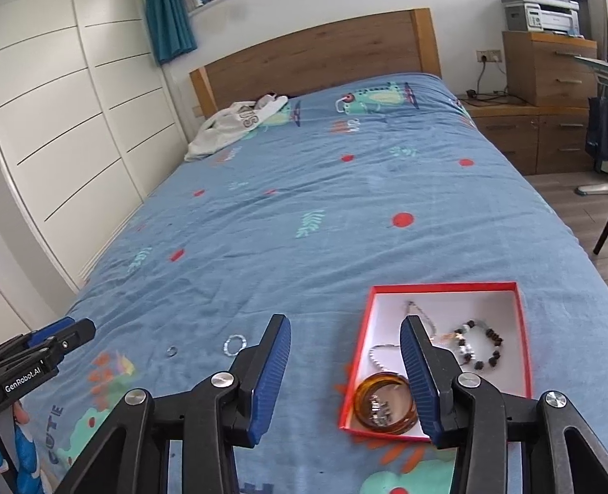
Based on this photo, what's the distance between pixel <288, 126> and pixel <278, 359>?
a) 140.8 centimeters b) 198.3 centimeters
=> a) 140.8 centimeters
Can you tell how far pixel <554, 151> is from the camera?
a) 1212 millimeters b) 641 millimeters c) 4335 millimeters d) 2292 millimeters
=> a) 1212 millimeters
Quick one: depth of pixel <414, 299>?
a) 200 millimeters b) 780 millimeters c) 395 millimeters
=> c) 395 millimeters
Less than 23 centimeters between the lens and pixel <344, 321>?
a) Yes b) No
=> b) No
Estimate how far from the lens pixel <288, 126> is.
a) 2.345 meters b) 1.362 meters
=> b) 1.362 meters
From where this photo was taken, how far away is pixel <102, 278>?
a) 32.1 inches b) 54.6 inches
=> a) 32.1 inches
